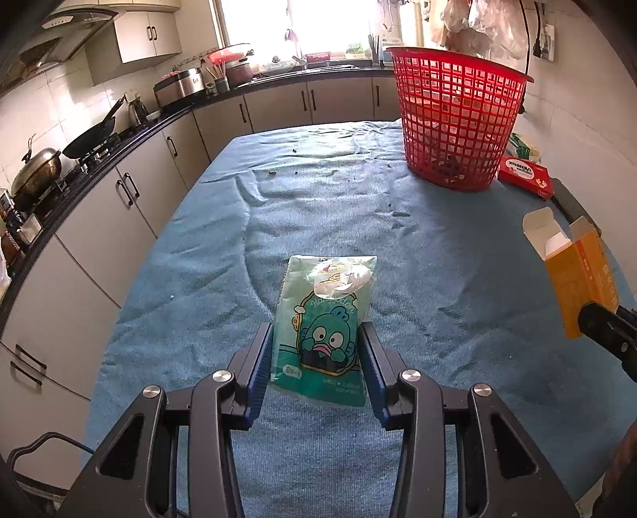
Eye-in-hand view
Check whether the width of the green-white packet seen at (326, 294) is under 2 cm.
No.
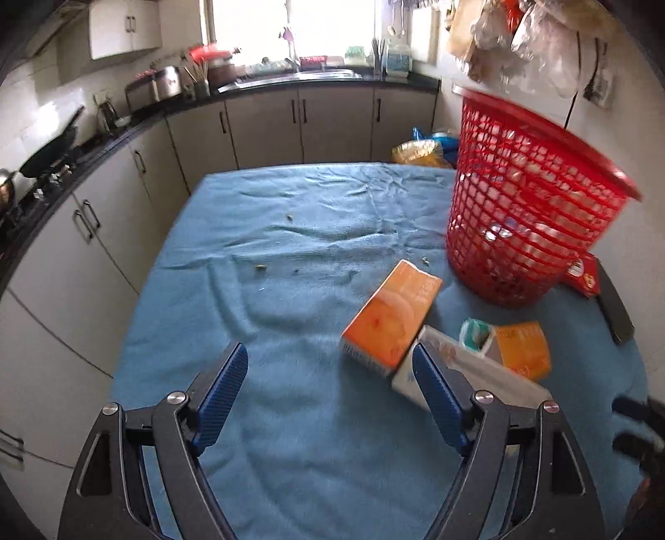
Check whether the width of the orange box seen at (379, 334) is under 2.1 cm.
No.
